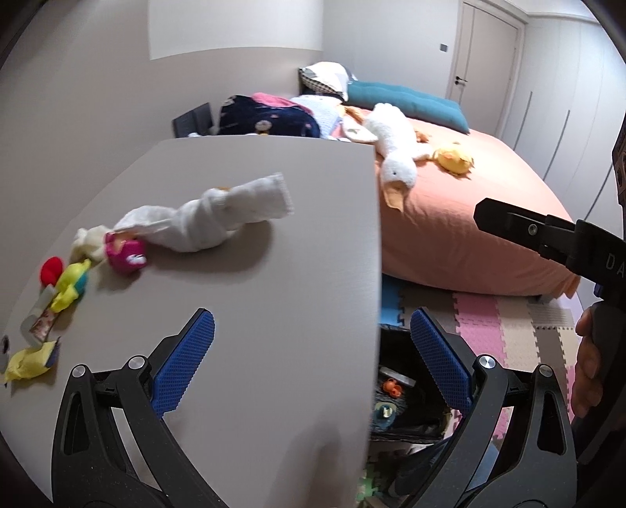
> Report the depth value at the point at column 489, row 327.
0.929 m
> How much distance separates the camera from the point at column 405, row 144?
0.957 m
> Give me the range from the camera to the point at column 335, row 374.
0.156 m
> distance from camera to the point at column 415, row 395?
0.712 m
